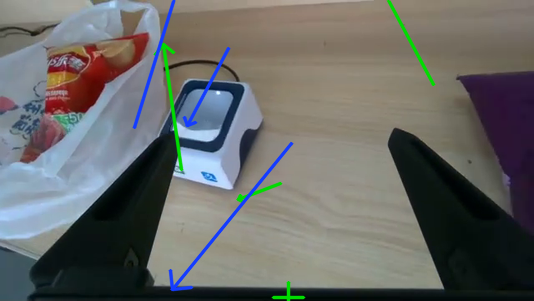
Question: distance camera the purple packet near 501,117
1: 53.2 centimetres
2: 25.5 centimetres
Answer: 2: 25.5 centimetres

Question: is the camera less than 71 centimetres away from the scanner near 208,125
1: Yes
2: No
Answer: 1: Yes

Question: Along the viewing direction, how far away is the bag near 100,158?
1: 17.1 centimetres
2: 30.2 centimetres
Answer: 2: 30.2 centimetres

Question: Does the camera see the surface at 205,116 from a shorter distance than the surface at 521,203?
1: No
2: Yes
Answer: 1: No

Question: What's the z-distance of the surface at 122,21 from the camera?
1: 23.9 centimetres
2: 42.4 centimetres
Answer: 2: 42.4 centimetres

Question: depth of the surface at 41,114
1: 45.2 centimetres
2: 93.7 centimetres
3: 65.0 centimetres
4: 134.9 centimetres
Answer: 1: 45.2 centimetres

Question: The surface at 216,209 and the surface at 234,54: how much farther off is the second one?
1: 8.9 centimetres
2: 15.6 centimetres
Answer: 2: 15.6 centimetres

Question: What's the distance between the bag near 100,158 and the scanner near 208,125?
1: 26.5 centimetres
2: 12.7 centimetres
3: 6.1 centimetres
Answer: 2: 12.7 centimetres

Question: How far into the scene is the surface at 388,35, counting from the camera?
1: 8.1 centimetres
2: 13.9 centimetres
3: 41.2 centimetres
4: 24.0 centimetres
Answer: 3: 41.2 centimetres

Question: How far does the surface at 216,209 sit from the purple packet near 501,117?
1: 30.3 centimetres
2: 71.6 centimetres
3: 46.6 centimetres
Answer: 1: 30.3 centimetres

